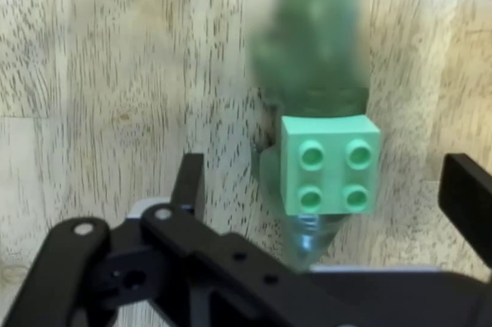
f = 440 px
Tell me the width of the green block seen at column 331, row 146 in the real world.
33 millimetres

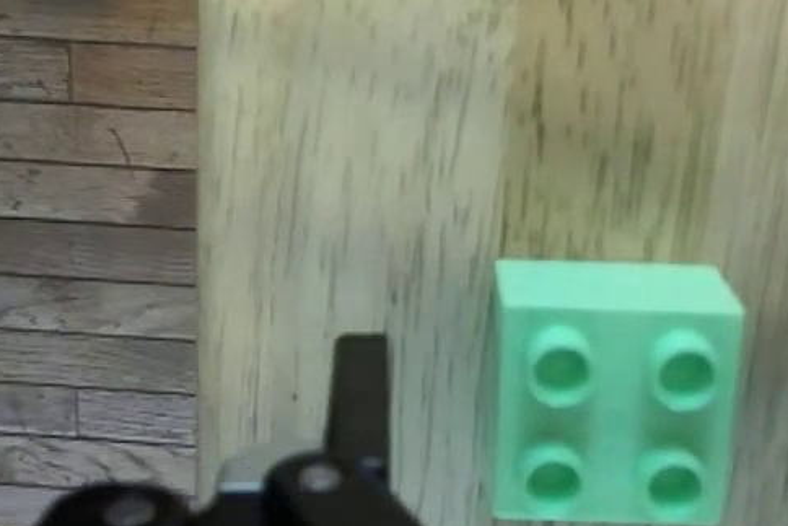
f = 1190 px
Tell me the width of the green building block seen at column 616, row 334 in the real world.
31 millimetres

